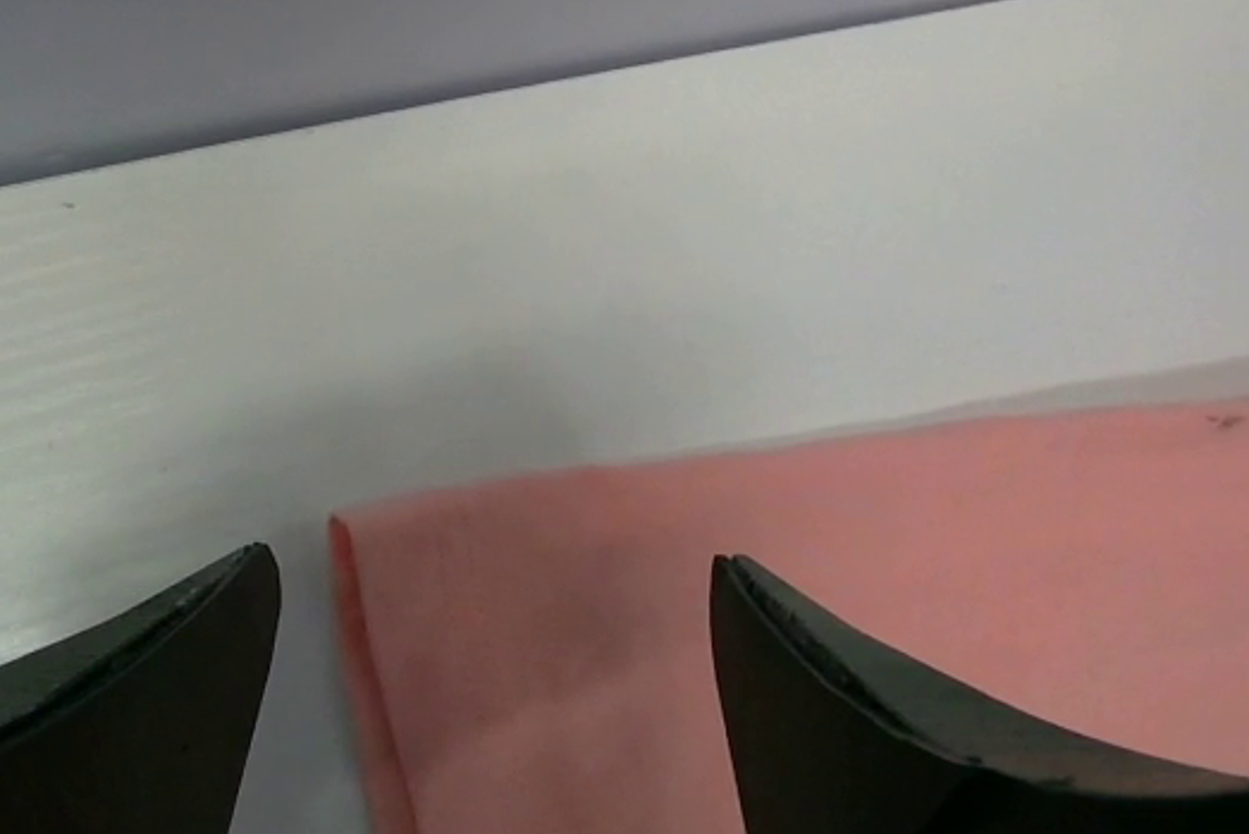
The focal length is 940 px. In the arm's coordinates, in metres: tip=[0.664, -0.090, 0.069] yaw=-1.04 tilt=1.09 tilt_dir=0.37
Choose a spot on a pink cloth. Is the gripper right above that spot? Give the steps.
Pink cloth: pixel (1090, 565)
Where the gripper would land: (434, 582)
Gap right in the image: about 0.176 m
Gap up in the image: about 0.009 m
Image right, in the arm's axes = (cos(yaw), sin(yaw)) = (cos(-1.04), sin(-1.04)) = (0.506, -0.862)
Image up, in the arm's axes = (-sin(yaw), cos(yaw)) = (0.862, 0.506)
Move = gap right * image right + gap up * image up = 0.176 * (0.506, -0.862) + 0.009 * (0.862, 0.506) = (0.097, -0.147) m
New position = tip + move = (0.664, -0.090) + (0.097, -0.147) = (0.761, -0.237) m
Distance to move = sqrt(0.097^2 + (-0.147)^2) = 0.176 m
Lined up (within 0.02 m)? 0.176 >= 0.02, so no
